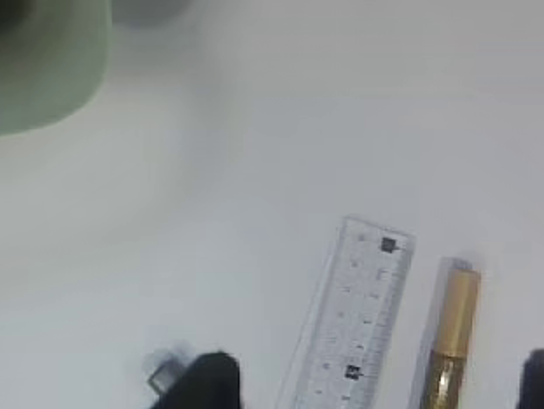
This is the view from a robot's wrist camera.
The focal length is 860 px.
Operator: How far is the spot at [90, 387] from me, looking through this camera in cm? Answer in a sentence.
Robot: In this image, the depth of the spot at [90, 387] is roughly 33.7 cm.
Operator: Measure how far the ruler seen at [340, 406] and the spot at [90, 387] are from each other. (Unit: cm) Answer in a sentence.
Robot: Between the ruler seen at [340, 406] and the spot at [90, 387], the distance is 9.5 cm.
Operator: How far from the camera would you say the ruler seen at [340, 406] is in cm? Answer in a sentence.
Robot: The depth of the ruler seen at [340, 406] is 33.3 cm.
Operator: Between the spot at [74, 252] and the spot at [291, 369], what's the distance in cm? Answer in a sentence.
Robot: The distance from the spot at [74, 252] to the spot at [291, 369] is 9.2 cm.
